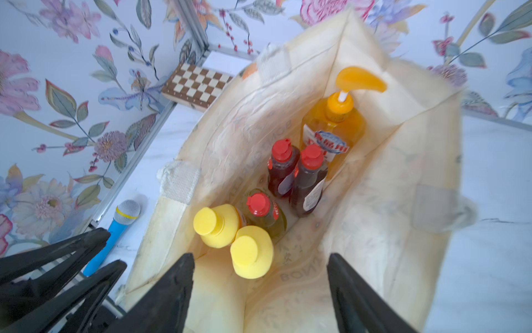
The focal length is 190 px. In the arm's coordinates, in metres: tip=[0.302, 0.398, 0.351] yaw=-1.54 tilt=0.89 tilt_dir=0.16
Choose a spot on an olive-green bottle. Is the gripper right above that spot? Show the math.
Olive-green bottle: at (265, 213)
Where the gripper would land: (284, 252)
Gap right in the picture ≈ -0.017 m
Gap up in the picture ≈ 0.048 m
Picture right, in the arm's axes = (cos(yaw), sin(yaw)) = (cos(-1.54), sin(-1.54)) = (0.031, -1.000)
Picture up, in the arm's axes = (-sin(yaw), cos(yaw)) = (1.000, 0.031)
Move = gap right × picture right + gap up × picture up = -0.017 × (0.031, -1.000) + 0.048 × (1.000, 0.031) = (0.047, 0.018) m
New position = tip + move = (0.302, 0.398) + (0.047, 0.018) = (0.349, 0.416) m
Length of the move = √(0.047² + 0.018²) = 0.050 m
Lined up (within 0.02 m)? 0.050 ≥ 0.02, so no
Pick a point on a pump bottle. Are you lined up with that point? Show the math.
Pump bottle: at (330, 126)
Where the gripper would land: (284, 252)
Gap right in the picture ≈ 0.082 m
Gap up in the picture ≈ 0.162 m
Picture right, in the arm's axes = (cos(yaw), sin(yaw)) = (cos(-1.54), sin(-1.54)) = (0.031, -1.000)
Picture up, in the arm's axes = (-sin(yaw), cos(yaw)) = (1.000, 0.031)
Move = gap right × picture right + gap up × picture up = 0.082 × (0.031, -1.000) + 0.162 × (1.000, 0.031) = (0.165, -0.077) m
New position = tip + move = (0.302, 0.398) + (0.165, -0.077) = (0.467, 0.321) m
Length of the move = √(0.165² + (-0.077)²) = 0.182 m
Lined up (within 0.02 m)? 0.182 ≥ 0.02, so no
